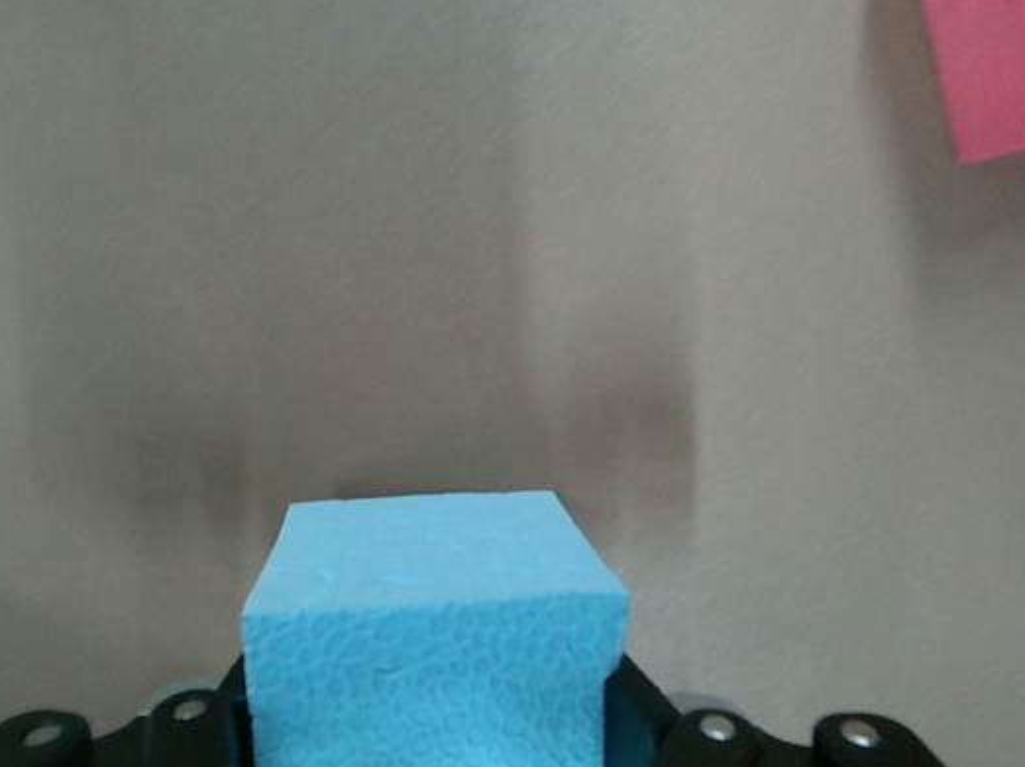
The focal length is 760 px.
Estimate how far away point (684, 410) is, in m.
0.172
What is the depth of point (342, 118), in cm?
16.5
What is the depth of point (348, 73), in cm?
16.4
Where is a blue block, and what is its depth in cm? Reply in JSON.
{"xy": [434, 638], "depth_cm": 11.4}
